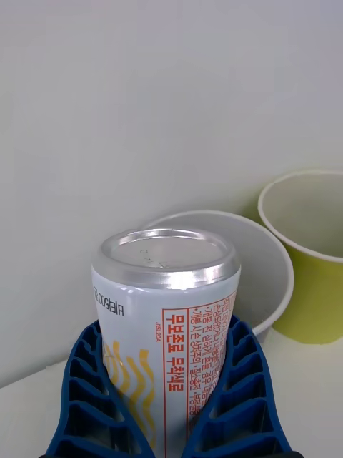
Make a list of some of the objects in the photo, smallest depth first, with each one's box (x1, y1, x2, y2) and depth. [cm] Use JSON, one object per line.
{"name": "white paper cup", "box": [144, 210, 294, 342], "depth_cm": 37.1}
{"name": "green paper cup", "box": [258, 170, 343, 344], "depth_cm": 47.2}

